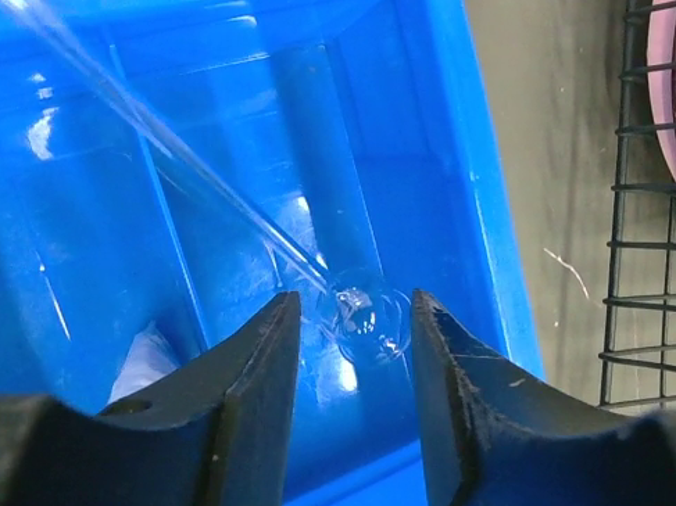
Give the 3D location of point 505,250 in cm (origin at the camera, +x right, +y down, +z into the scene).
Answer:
(5.0, -0.1, 16.0)

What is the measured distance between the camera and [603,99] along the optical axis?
0.885 ft

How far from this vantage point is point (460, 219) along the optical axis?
0.16 metres

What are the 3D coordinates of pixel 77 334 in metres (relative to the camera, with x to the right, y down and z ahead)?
(-0.093, 0.029, 0.195)

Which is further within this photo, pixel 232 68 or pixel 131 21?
pixel 232 68

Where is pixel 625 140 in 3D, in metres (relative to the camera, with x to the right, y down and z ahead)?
(0.142, -0.055, 0.261)

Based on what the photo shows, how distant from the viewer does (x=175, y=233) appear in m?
0.20

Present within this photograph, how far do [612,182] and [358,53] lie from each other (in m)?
0.16

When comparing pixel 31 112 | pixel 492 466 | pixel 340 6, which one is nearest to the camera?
pixel 492 466

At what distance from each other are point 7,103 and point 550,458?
0.19 meters

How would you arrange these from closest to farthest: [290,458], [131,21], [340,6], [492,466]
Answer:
[492,466] < [131,21] < [340,6] < [290,458]

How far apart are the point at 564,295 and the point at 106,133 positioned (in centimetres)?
22.4

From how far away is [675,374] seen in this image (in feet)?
1.01

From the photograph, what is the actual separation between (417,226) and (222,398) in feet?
0.41

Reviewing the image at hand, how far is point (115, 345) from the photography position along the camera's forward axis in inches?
7.86

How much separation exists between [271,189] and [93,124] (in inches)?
2.63

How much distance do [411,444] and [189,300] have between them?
0.12 meters

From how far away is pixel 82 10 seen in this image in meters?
0.12

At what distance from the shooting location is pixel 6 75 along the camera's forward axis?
14.1cm

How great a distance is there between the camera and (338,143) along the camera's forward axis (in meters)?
0.22

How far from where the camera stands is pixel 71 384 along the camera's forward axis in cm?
19.6

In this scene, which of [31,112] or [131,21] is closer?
[131,21]

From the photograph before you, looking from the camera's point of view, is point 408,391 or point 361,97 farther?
point 408,391
